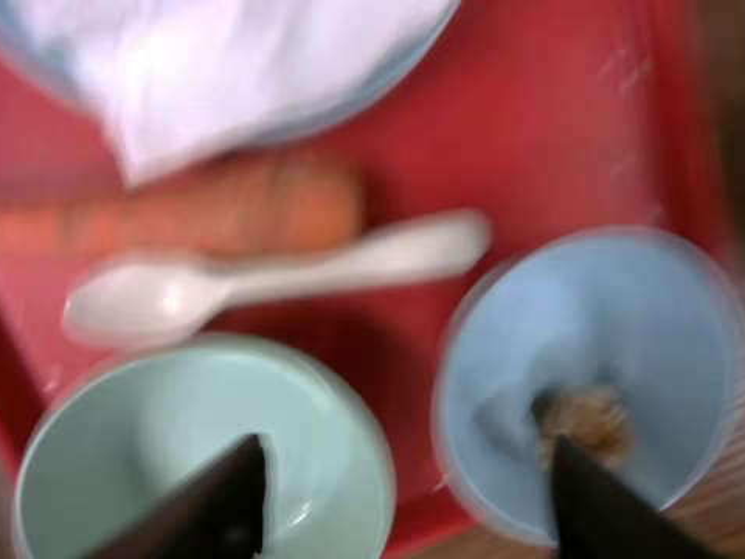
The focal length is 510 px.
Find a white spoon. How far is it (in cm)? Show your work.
Position in the image: (272, 280)
Edges: (64, 313), (482, 254)
Size in the image = √((482 − 64)² + (313 − 254)²) = 422 px
Actual size ≈ 15.8 cm
Depth = focal length × actual size ÷ size in the image = 510 × 15.8 ÷ 422 = 19.1 cm
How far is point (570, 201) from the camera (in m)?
0.219
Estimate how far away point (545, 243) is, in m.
0.221
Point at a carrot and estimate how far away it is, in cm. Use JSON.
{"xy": [179, 219], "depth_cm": 16.4}
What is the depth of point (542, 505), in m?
0.202
